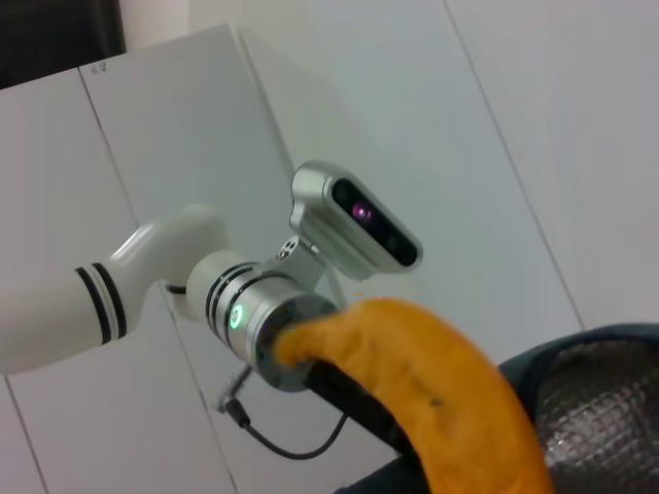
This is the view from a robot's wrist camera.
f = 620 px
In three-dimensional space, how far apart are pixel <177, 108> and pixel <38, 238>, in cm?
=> 43.2 cm
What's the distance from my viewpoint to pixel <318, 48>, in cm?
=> 101.7 cm
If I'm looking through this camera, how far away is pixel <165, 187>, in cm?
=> 143.0 cm
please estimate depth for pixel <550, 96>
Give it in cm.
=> 56.6 cm
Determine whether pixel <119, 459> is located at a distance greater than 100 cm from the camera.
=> yes
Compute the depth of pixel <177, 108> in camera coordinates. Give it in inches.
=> 55.9 in
